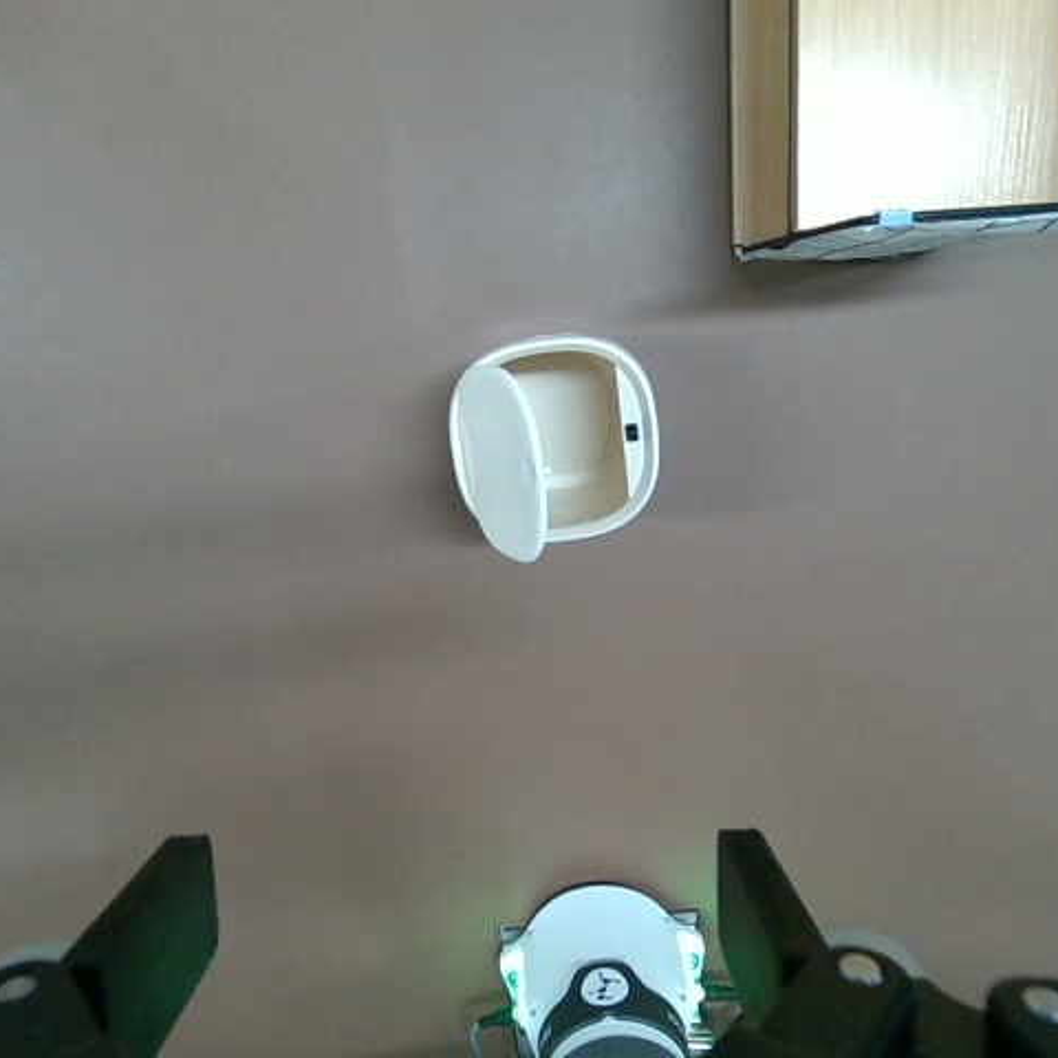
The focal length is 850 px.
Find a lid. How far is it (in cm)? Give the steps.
Location: (497, 428)
Edges: (486, 367), (511, 559)
Size in the image = √((511 − 486)² + (559 − 367)²) = 194 px
Physical size ≈ 12.4 cm
Depth = focal length × physical size / size in the image = 850 × 12.4 / 194 = 54.3 cm
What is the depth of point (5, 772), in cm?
75.5
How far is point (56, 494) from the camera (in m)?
0.69
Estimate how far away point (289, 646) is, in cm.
72.7
